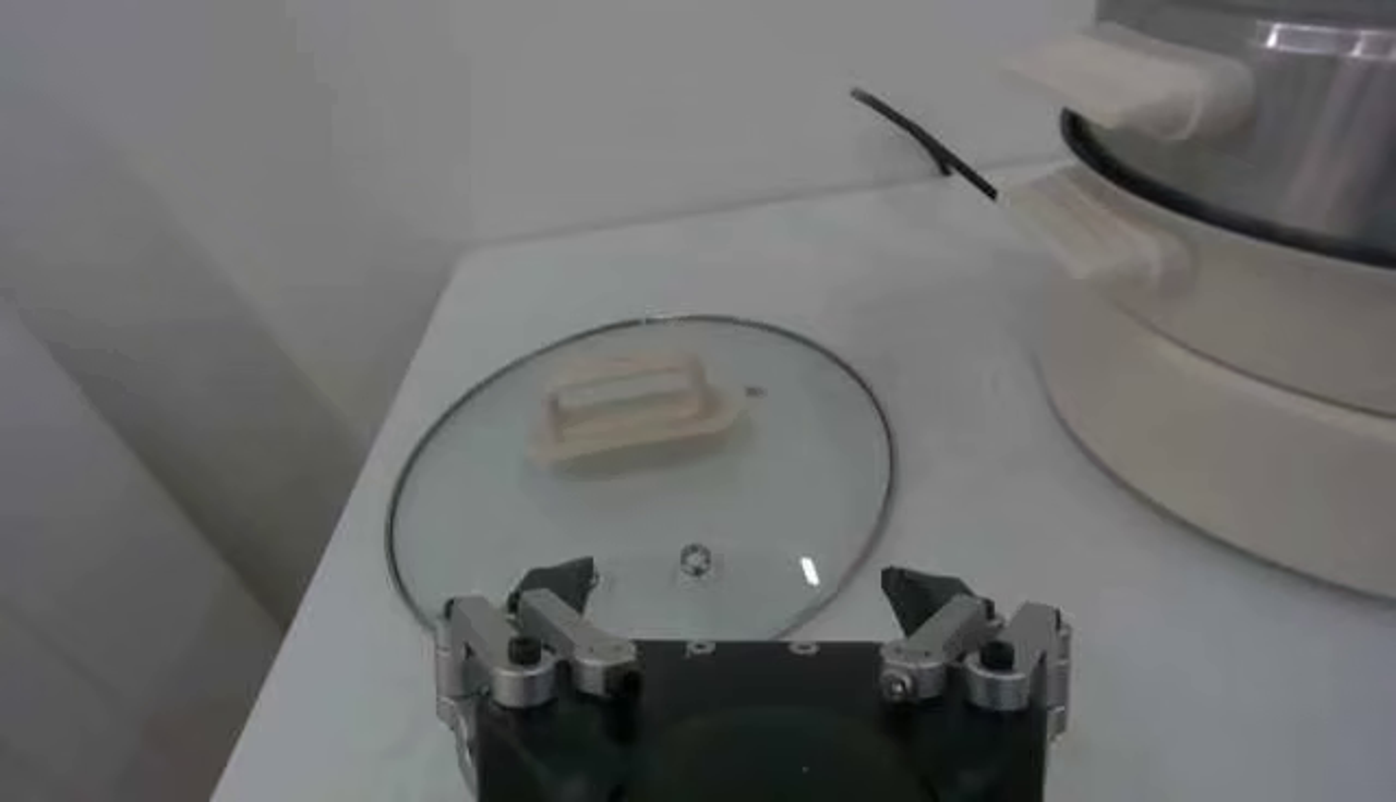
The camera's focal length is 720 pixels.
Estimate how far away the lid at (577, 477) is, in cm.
40.7
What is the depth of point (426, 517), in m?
0.390
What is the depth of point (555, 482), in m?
0.394
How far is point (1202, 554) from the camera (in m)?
0.311
